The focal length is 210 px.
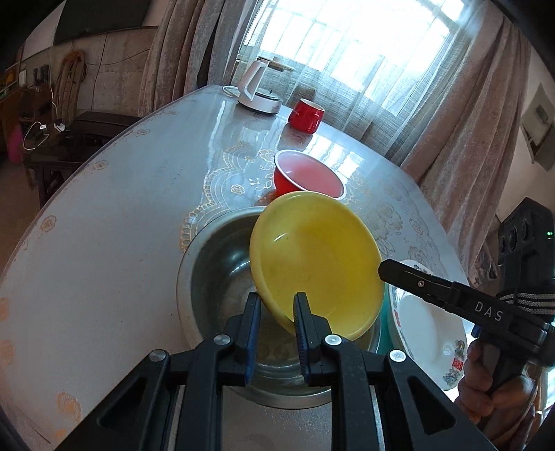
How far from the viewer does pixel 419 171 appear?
3.037 feet

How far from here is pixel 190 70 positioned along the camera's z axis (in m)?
0.652

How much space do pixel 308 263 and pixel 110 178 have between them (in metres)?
0.277

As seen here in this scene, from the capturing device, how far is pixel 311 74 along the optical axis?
0.812 m

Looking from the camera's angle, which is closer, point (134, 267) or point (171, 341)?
point (171, 341)

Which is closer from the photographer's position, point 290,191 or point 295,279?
point 295,279

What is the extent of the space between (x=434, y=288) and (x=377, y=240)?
25.8 centimetres

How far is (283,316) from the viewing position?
11.5 cm

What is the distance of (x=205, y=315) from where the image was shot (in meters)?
0.142

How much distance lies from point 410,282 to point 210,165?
0.994 feet

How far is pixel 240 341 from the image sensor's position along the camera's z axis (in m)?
0.077

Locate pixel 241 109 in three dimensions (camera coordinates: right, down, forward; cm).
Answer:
(-9.6, -37.5, 51.3)

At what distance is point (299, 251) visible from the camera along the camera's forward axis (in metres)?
0.173

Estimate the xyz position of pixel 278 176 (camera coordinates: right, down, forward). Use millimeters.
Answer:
(3, -87, 272)

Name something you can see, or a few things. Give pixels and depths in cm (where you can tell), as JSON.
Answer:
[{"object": "white kettle", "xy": [256, 91], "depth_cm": 50.4}, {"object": "white patterned plate", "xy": [426, 329], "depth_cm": 24.9}, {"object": "teal dish", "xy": [383, 326]}, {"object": "red mug", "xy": [305, 115], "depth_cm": 51.0}, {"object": "large steel bowl", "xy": [211, 277], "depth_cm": 16.8}, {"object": "table", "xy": [114, 222], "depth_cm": 18.6}]

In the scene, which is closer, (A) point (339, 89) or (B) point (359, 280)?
(B) point (359, 280)

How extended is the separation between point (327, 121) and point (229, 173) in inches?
35.30

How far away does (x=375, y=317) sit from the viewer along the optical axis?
143 mm
